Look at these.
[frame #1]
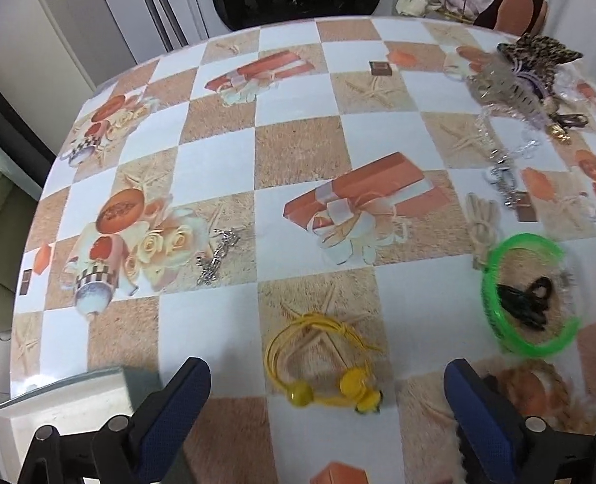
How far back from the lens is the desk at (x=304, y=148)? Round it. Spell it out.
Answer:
twenty-one centimetres
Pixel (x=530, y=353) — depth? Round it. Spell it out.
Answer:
twelve centimetres
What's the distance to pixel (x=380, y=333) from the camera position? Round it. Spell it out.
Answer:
fifteen centimetres
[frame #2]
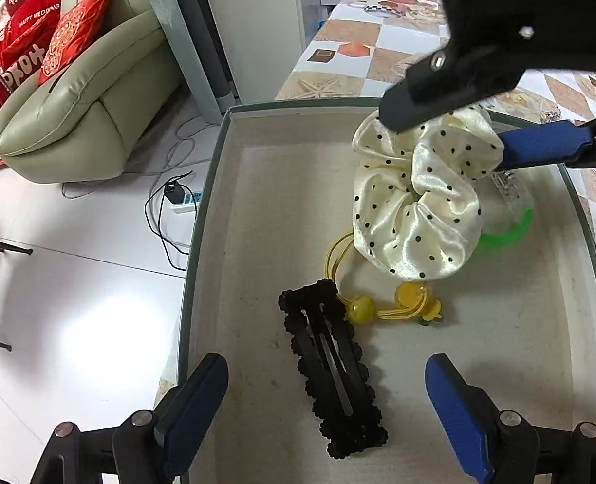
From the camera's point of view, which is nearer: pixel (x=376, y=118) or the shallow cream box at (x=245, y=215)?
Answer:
pixel (x=376, y=118)
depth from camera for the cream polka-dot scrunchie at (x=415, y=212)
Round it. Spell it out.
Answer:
thirteen centimetres
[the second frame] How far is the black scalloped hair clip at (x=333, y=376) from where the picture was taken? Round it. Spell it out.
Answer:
twelve centimetres
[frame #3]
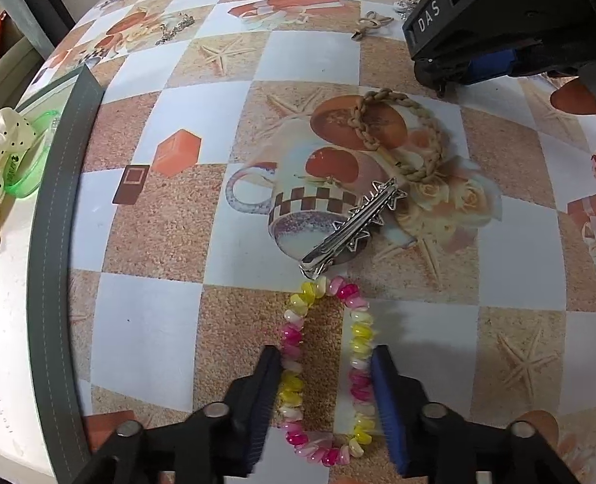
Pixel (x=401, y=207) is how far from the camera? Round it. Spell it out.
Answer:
fourteen centimetres
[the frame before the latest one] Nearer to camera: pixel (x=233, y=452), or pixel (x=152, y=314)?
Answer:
pixel (x=233, y=452)
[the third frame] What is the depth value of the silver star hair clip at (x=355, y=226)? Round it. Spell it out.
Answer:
thirteen centimetres
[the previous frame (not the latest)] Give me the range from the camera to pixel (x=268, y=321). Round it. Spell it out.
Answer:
fourteen centimetres
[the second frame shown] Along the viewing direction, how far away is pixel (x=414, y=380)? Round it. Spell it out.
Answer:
twelve centimetres
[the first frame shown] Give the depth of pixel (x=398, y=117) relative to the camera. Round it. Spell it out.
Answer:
twenty-one centimetres
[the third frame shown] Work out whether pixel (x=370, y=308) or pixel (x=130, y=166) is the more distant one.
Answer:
pixel (x=130, y=166)
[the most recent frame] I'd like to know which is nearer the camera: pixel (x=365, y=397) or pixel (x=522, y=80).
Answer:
pixel (x=365, y=397)
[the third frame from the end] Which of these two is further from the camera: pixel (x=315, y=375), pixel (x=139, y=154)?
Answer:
pixel (x=139, y=154)
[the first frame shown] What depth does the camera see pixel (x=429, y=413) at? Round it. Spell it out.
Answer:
thirteen centimetres
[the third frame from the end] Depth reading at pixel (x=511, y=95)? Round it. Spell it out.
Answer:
twenty centimetres
